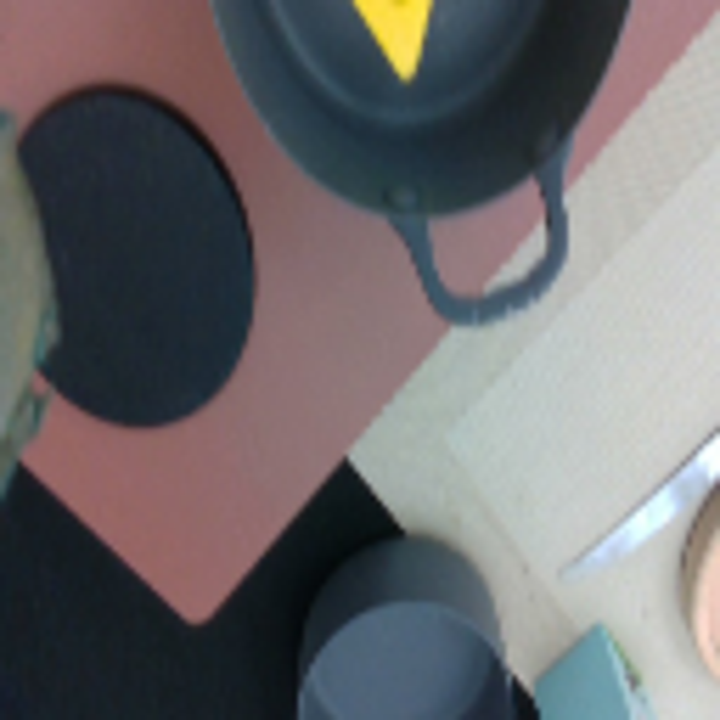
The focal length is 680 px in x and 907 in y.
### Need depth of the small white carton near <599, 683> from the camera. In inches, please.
That's 14.7 inches.

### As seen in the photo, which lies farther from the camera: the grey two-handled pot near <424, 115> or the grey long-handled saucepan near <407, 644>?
The grey long-handled saucepan is further away.

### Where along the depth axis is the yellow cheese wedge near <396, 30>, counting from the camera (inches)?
It's roughly 10.2 inches from the lens.

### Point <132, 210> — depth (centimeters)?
It's 27.2 centimeters away.

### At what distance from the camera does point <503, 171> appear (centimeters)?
That's 23.7 centimeters.

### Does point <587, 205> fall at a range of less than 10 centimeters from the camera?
no

